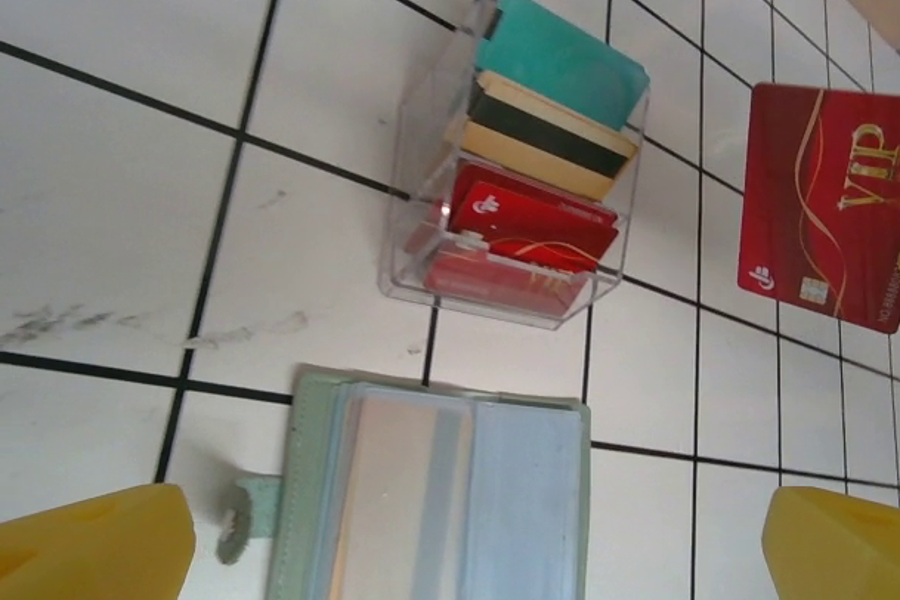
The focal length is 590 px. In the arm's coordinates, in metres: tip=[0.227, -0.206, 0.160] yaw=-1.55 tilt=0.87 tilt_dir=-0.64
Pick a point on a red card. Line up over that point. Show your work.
Red card: at (846, 167)
Going straight down, the gripper lands at: (232, 456)
Gap right in the image ≈ 0.122 m
Gap up in the image ≈ 0.084 m
Image right, in the arm's axes = (cos(yaw), sin(yaw)) = (cos(-1.55), sin(-1.55)) = (0.021, -1.000)
Image up, in the arm's axes = (-sin(yaw), cos(yaw)) = (1.000, 0.021)
Move = gap right · image right + gap up · image up = 0.122 · (0.021, -1.000) + 0.084 · (1.000, 0.021) = (0.087, -0.120) m
Goal = tip + move = (0.227, -0.206) + (0.087, -0.120) = (0.314, -0.326) m
Length of the move = √(0.087² + (-0.120)²) = 0.148 m
Lined up already (within 0.02 m)? 0.148 ≥ 0.02, so no
